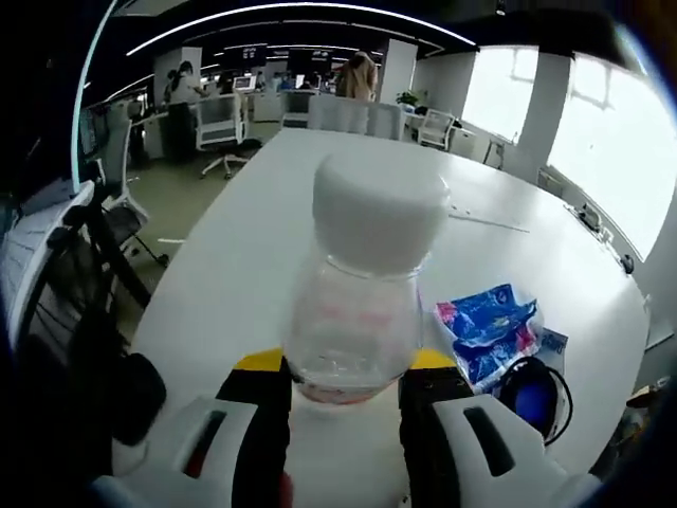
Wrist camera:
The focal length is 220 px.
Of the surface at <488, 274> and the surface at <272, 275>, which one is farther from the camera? That would be the surface at <488, 274>.
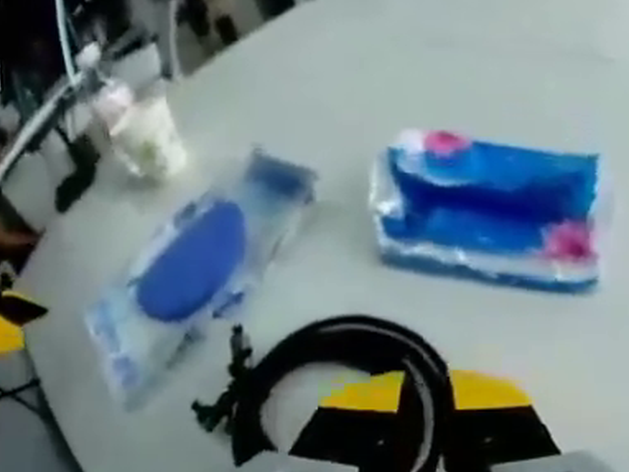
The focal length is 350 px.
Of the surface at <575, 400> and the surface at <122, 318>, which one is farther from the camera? That would be the surface at <122, 318>.
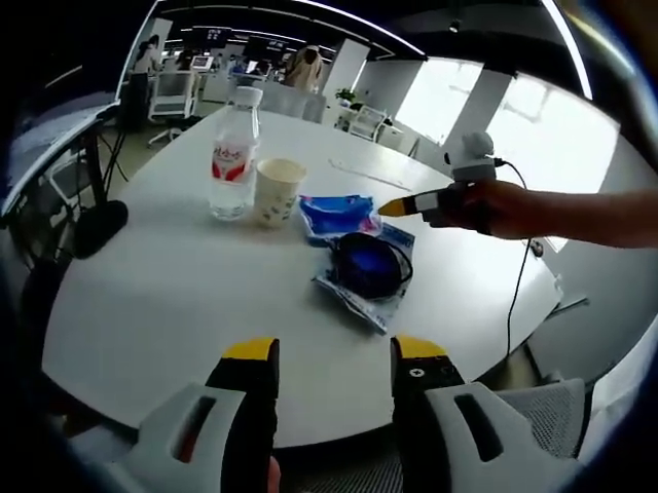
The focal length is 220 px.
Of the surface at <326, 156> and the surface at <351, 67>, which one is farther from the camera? That would be the surface at <351, 67>.
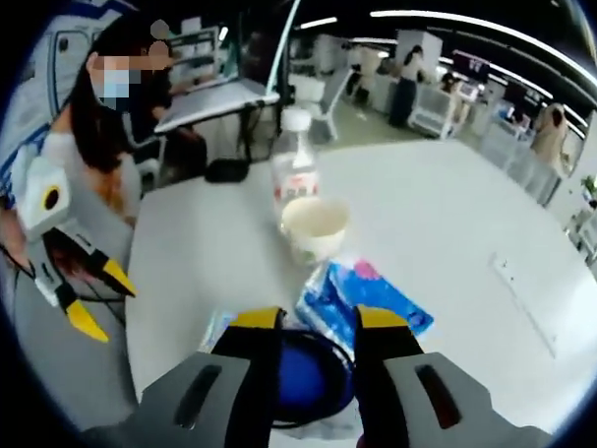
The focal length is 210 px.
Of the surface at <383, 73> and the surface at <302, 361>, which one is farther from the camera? That would be the surface at <383, 73>.
